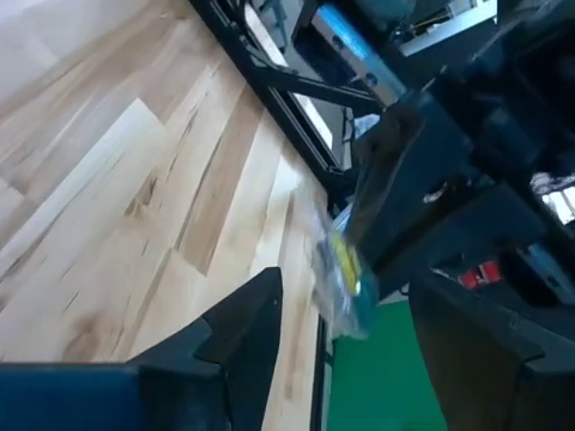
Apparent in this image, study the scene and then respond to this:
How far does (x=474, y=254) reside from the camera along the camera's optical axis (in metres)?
0.146

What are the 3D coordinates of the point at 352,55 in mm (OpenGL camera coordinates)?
(27, 67, -160)

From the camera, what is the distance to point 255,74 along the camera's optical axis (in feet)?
1.744

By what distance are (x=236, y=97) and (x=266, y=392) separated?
0.455m

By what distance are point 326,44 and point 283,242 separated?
1.038 ft

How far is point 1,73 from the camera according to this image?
25.0 centimetres

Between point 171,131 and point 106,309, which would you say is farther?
point 171,131

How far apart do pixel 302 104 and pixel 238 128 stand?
194 mm

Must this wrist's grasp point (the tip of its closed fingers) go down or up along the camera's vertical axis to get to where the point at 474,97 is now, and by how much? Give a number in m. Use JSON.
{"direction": "up", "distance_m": 0.065}

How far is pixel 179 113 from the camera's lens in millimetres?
386

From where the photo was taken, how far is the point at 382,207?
14.2 cm

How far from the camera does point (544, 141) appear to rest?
0.463ft

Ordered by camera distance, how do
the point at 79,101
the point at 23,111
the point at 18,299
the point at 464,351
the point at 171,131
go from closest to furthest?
1. the point at 464,351
2. the point at 18,299
3. the point at 23,111
4. the point at 79,101
5. the point at 171,131

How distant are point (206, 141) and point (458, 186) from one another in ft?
1.016

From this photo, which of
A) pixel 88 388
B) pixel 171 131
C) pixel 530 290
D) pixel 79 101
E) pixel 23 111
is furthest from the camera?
pixel 171 131

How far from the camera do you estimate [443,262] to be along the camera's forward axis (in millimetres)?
147

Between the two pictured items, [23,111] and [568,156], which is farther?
[23,111]

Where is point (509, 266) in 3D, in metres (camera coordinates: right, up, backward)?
(0.109, -0.025, -0.182)

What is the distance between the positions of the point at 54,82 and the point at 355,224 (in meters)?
0.247

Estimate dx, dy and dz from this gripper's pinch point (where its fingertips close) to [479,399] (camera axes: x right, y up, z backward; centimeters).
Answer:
(1.7, -1.4, 4.0)

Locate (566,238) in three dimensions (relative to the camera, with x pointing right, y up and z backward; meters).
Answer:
(0.116, -0.010, -0.152)

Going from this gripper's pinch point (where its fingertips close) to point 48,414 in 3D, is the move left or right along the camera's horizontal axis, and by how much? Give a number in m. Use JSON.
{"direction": "left", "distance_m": 0.040}

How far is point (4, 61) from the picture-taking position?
10.01 inches

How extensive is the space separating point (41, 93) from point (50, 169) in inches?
2.15

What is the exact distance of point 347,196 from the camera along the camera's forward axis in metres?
0.648

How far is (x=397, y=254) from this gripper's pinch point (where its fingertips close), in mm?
42

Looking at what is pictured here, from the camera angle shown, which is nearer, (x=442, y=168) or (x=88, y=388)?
(x=88, y=388)
